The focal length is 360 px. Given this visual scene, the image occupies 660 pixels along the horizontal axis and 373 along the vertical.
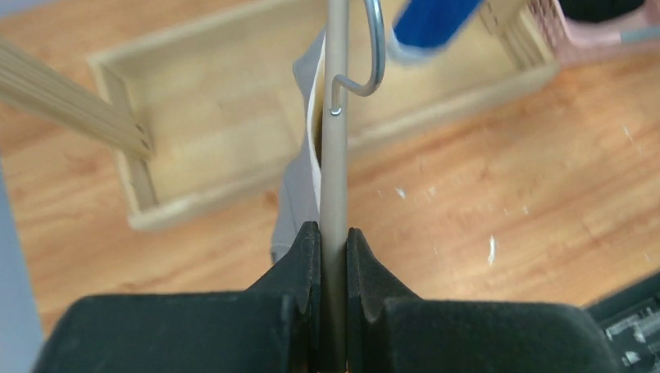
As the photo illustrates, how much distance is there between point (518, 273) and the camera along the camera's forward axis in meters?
0.441

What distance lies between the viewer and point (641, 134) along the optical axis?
18.73 inches

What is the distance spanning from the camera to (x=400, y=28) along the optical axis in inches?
7.16

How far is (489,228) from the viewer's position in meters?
0.453

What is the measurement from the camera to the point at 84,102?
1.144ft

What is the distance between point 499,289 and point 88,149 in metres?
0.574

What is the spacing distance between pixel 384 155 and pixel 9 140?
0.513 metres

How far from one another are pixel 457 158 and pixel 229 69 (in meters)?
0.340

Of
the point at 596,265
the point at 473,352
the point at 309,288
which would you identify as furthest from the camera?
the point at 596,265

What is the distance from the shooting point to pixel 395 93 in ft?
1.612

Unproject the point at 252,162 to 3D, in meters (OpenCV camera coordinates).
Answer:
(-0.103, -0.031, 0.472)

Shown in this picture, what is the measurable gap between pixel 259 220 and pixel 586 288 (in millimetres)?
427

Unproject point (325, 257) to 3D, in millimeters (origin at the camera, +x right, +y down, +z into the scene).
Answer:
(-1, 21, 106)

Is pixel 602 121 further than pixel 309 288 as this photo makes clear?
Yes

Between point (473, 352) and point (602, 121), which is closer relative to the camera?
point (473, 352)

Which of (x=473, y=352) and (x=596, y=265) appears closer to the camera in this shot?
(x=473, y=352)

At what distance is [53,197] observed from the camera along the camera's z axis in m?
0.473

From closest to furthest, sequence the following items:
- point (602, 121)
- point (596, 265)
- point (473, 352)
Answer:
point (473, 352)
point (596, 265)
point (602, 121)

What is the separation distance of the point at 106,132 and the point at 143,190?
9.0 centimetres

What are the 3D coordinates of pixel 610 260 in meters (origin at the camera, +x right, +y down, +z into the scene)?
(0.362, 0.095, 0.442)

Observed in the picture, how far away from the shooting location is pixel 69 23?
1.733ft

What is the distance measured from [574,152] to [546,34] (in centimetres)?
16.3

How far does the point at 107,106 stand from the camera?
1.287 feet
